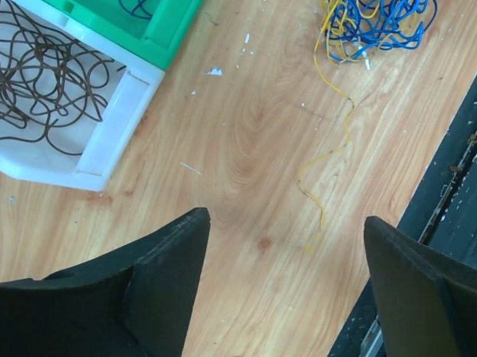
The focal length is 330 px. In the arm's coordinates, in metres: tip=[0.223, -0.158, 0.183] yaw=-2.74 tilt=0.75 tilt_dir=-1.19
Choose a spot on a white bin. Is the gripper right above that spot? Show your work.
White bin: pixel (33, 162)
Going straight down, the gripper lands at: (284, 176)
Error right in the picture ≈ -0.189 m
Error up in the picture ≈ 0.015 m
Picture right, in the arm's axes = (cos(yaw), sin(yaw)) = (cos(-2.74), sin(-2.74)) = (-0.920, -0.391)
Picture up, in the arm's axes = (-sin(yaw), cos(yaw)) = (0.391, -0.920)
Move = error right × picture right + error up × picture up = -0.189 × (-0.920, -0.391) + 0.015 × (0.391, -0.920) = (0.180, 0.060) m
Goal = tip + move = (0.223, -0.158) + (0.180, 0.060) = (0.403, -0.098) m
Distance to move = √(0.180² + 0.060²) = 0.190 m
Lined up (within 0.02 m)? 0.190 ≥ 0.02, so no
